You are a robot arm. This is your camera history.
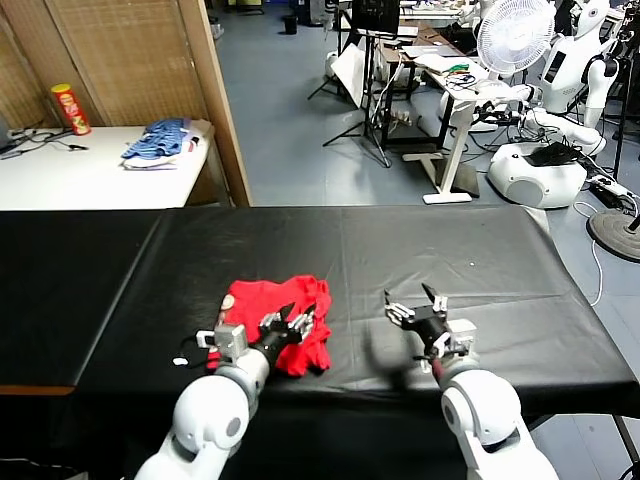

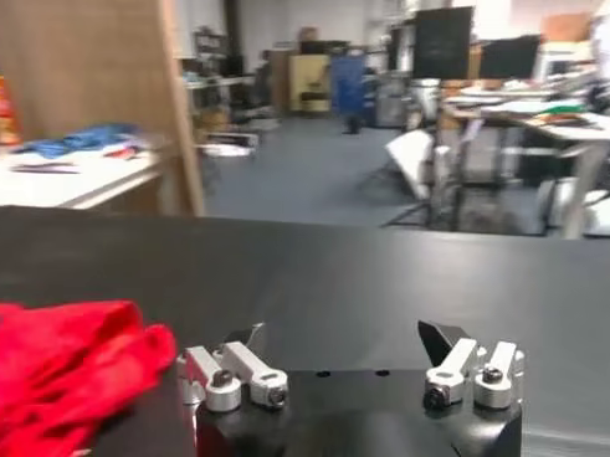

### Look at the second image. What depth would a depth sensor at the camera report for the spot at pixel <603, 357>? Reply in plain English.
From where the picture was taken, the spot at pixel <603, 357> is about 354 mm away.

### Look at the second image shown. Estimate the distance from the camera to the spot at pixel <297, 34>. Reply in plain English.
From the look of it, the spot at pixel <297, 34> is 6472 mm from the camera.

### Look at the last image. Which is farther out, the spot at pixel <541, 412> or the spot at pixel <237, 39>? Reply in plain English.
Of the two, the spot at pixel <541, 412> and the spot at pixel <237, 39>, the farther is the spot at pixel <237, 39>.

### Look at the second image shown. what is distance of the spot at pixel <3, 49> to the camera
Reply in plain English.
Measured from the camera, the spot at pixel <3, 49> is 1365 mm away.

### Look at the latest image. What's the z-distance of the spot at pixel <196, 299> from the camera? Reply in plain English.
The scene depth at the spot at pixel <196, 299> is 453 mm.

